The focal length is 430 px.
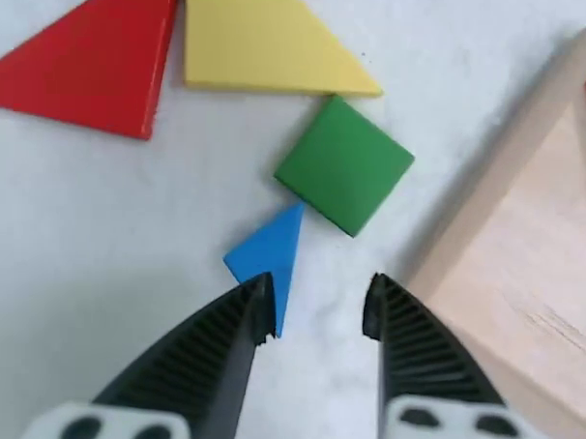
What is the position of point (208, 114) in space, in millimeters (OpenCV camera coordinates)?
(-31, -38, 159)

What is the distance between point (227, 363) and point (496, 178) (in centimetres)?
11.9

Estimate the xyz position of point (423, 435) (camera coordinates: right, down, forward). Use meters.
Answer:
(0.021, 0.034, 0.069)

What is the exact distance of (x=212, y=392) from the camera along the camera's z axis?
0.279 feet

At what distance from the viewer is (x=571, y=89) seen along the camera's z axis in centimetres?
15.7

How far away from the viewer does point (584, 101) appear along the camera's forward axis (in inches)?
6.19

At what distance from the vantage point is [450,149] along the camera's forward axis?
15.9cm

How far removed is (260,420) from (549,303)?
0.12 m

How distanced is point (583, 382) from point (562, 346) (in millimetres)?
17

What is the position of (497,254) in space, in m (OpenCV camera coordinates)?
(0.076, 0.013, 0.161)

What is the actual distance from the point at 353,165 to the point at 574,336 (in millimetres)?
106

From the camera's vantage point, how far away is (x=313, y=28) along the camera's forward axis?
0.15m

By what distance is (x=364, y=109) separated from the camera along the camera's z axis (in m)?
0.16

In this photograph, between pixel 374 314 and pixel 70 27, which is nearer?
pixel 374 314

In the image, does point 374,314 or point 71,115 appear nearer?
point 374,314

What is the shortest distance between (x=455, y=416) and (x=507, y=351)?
0.343 feet

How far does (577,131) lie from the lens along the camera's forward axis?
0.16m

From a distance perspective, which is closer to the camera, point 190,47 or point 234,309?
point 234,309

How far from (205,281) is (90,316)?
4.4 centimetres

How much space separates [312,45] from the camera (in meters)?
0.15

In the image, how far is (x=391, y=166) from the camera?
0.498 feet
